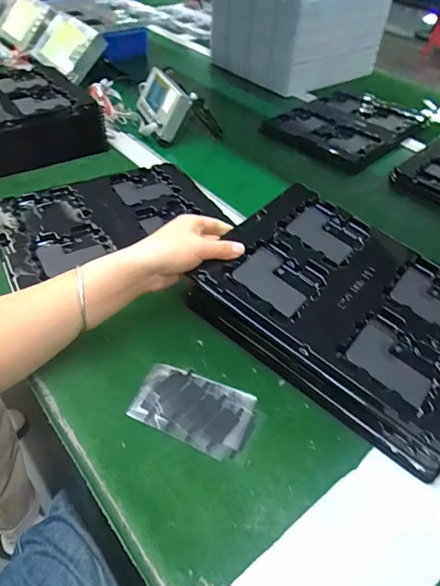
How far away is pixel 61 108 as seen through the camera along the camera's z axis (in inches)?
27.19

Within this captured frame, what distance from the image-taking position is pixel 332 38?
89.8cm

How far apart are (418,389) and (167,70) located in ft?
2.481

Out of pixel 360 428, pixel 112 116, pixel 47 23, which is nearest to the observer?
pixel 360 428

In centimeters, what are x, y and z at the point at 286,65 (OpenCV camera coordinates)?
(14.5, -50.1, 92.0)

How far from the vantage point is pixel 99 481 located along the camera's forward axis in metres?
0.342

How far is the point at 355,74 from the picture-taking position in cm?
103.6

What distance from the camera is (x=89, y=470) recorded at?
349 mm

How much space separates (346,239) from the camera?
494 mm

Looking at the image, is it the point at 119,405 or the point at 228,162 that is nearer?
the point at 119,405

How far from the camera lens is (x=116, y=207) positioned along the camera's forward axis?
1.987 feet

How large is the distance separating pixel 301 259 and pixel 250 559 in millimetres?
288

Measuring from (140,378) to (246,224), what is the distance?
21.2 centimetres

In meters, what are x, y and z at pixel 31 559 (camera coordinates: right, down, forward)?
(-0.226, 0.320, 0.501)

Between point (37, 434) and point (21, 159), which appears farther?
point (37, 434)

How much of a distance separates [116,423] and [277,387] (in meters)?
0.158

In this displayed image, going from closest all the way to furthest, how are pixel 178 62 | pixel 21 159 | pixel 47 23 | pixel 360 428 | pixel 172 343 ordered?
pixel 360 428, pixel 172 343, pixel 21 159, pixel 47 23, pixel 178 62

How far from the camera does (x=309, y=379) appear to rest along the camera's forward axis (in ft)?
1.311

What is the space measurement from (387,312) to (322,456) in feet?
0.513

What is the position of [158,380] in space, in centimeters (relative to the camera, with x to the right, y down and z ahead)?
(-6.0, 8.6, 40.9)

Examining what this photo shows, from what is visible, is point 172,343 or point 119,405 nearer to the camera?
point 119,405

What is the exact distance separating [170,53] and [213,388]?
3.605 ft

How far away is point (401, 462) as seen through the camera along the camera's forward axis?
36.5cm
